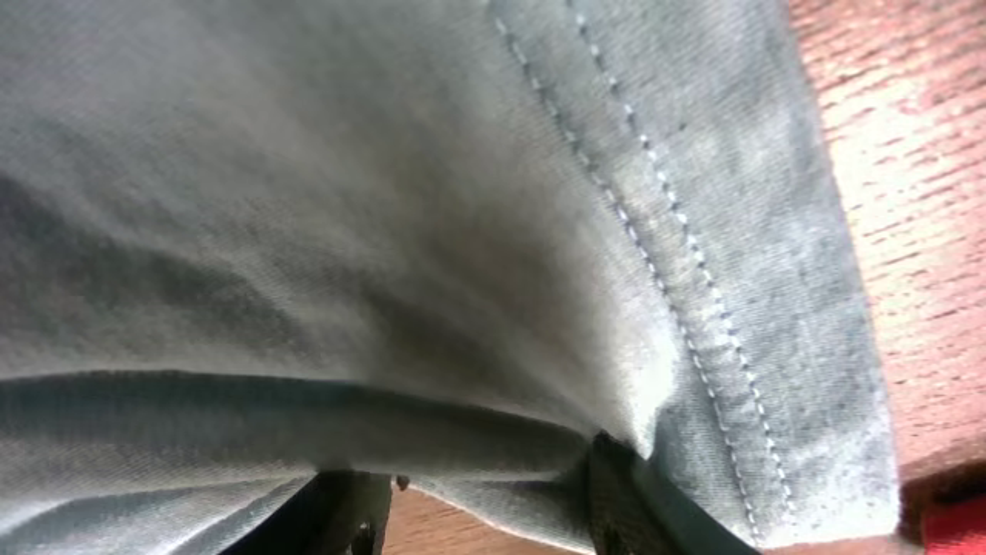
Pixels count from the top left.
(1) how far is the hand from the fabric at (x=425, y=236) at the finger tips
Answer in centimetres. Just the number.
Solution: 4.9
